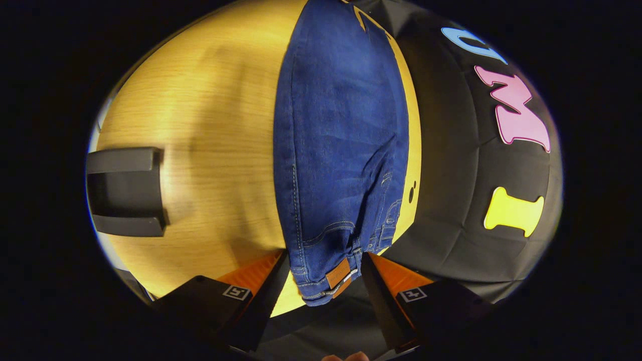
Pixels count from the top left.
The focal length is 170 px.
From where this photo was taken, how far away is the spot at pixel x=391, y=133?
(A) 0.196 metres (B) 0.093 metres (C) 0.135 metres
(A) 0.196 metres
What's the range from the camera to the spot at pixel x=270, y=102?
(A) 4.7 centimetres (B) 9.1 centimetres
(B) 9.1 centimetres
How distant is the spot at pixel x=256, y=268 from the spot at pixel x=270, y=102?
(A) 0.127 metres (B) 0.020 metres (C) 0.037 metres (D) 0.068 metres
(A) 0.127 metres
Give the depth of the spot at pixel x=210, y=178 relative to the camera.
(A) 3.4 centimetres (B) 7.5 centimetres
(B) 7.5 centimetres
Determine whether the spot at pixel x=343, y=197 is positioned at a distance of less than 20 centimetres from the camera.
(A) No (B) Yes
(B) Yes
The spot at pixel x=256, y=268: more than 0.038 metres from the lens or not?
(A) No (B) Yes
(B) Yes
